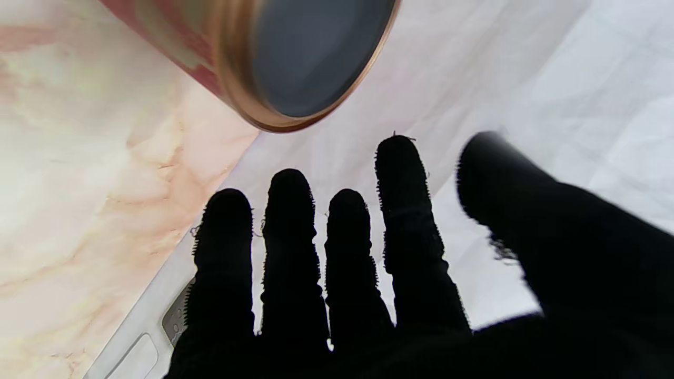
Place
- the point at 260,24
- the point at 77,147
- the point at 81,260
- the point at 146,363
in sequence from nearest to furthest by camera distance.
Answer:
the point at 260,24
the point at 77,147
the point at 81,260
the point at 146,363

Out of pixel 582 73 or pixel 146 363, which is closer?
pixel 582 73

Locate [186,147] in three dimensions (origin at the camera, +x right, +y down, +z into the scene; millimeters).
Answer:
(-174, -43, 320)

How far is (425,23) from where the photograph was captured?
36.5cm

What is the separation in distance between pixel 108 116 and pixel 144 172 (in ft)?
0.250

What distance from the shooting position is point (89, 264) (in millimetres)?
307

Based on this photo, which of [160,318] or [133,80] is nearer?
[133,80]

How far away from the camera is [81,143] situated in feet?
0.754

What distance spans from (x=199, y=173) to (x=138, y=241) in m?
0.108

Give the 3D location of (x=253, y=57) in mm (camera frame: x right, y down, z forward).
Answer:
(-27, -39, 88)

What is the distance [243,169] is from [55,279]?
0.218 m

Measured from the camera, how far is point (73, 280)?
0.988 feet

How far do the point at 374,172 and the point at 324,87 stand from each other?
0.195m

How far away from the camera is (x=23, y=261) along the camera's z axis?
247 millimetres

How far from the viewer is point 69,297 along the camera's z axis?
31.0 cm

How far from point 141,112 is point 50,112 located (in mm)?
62

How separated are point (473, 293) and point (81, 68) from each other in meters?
0.354

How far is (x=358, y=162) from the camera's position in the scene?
0.328 meters

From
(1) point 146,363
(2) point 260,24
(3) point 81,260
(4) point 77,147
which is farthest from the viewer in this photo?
(1) point 146,363

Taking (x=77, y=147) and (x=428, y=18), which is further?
(x=428, y=18)

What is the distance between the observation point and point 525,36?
0.315 metres

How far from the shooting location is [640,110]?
0.853 feet

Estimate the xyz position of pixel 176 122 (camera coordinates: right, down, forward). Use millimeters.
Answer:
(-169, -64, 290)
